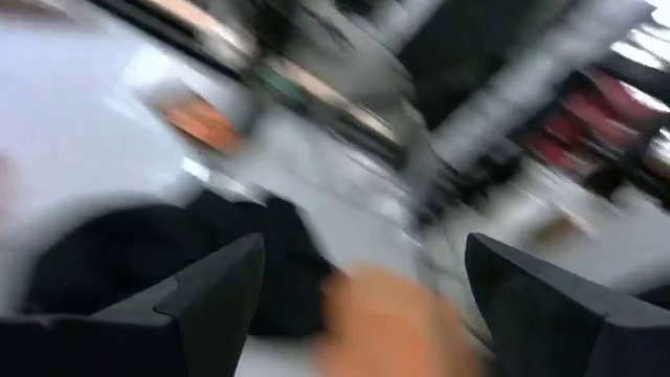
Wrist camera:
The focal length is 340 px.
Query: how far away is the spot at pixel (433, 305) from the camera in this shot
Result: 54.0 cm
Query: Work out how far the spot at pixel (440, 349) is from the camera's viewpoint.
Result: 48.6 cm
Query: Please report the distance between the lens and the spot at pixel (31, 154).
Result: 31.8 cm
